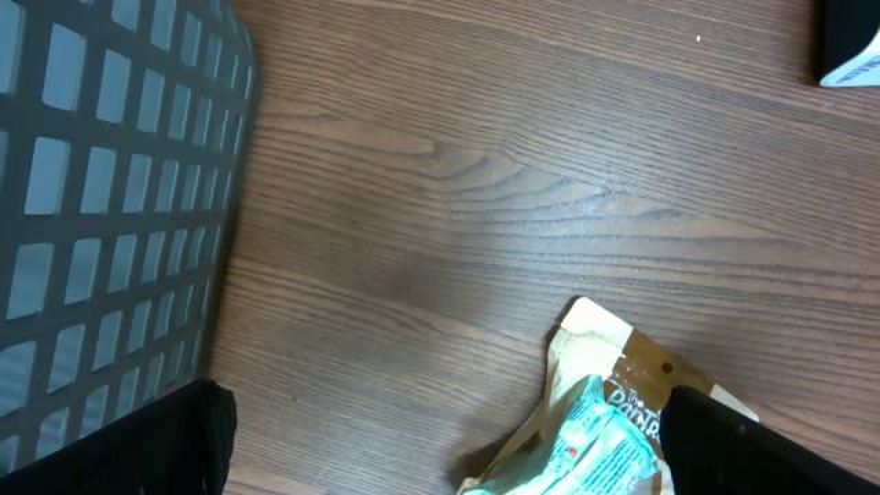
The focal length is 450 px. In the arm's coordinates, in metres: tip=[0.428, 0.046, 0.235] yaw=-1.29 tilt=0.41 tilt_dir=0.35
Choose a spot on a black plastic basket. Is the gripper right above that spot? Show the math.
Black plastic basket: pixel (112, 164)
Where the gripper would land: (450, 278)
Error right in the picture ≈ -0.137 m
Error up in the picture ≈ 0.062 m
Picture right, in the arm's axes = (cos(yaw), sin(yaw)) = (cos(-1.29), sin(-1.29)) = (0.277, -0.961)
Picture up, in the arm's axes = (-sin(yaw), cos(yaw)) = (0.961, 0.277)
Move = error right × picture right + error up × picture up = -0.137 × (0.277, -0.961) + 0.062 × (0.961, 0.277) = (0.022, 0.149) m
New position = tip + move = (0.428, 0.046) + (0.022, 0.149) = (0.450, 0.195) m
Length of the move = √(0.022² + 0.149²) = 0.151 m
Lined up (within 0.02 m)? 0.151 ≥ 0.02, so no
